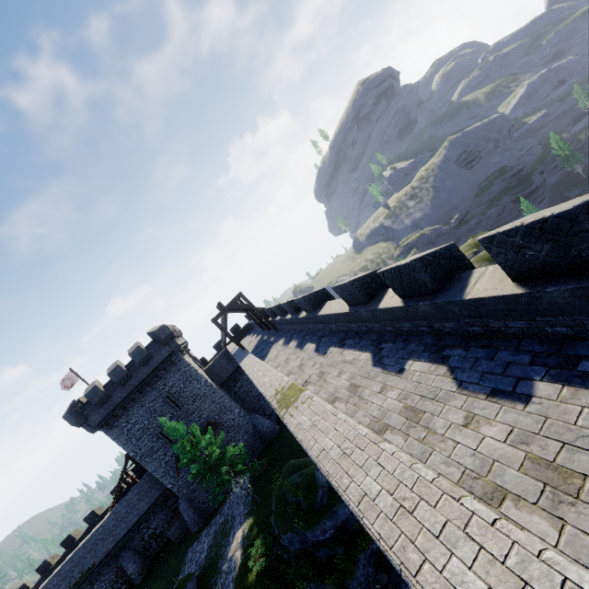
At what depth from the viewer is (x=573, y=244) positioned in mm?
3756

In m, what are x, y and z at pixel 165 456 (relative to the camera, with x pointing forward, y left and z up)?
(29.53, 12.97, -16.29)

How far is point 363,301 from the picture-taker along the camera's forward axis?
9.37 m

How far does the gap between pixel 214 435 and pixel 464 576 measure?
31772 millimetres

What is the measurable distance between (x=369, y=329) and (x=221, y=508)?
28.8 m

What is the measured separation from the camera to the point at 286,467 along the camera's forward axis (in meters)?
21.4

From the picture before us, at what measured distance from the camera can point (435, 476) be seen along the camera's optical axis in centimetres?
338

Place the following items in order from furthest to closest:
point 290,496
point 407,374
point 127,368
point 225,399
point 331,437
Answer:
point 225,399
point 127,368
point 290,496
point 407,374
point 331,437

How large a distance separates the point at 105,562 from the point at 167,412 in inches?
650

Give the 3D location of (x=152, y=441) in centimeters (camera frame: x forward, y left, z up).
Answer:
(2938, 1418, -1464)

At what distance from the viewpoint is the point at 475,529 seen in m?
2.68

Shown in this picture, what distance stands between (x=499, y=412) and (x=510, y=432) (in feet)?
1.15

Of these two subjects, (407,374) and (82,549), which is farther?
(82,549)

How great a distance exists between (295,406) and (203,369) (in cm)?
2930

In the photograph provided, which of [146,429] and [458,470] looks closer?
[458,470]

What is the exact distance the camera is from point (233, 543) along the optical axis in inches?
898

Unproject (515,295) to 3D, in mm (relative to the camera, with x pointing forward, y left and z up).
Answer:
(4633, -3482, -22)

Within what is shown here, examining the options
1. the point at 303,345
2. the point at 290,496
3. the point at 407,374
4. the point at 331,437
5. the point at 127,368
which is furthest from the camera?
the point at 127,368

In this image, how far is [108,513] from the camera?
31.2 m

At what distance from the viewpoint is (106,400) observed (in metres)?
28.0

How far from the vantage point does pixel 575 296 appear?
13.0ft

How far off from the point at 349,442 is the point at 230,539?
85.6ft

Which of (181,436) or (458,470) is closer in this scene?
(458,470)
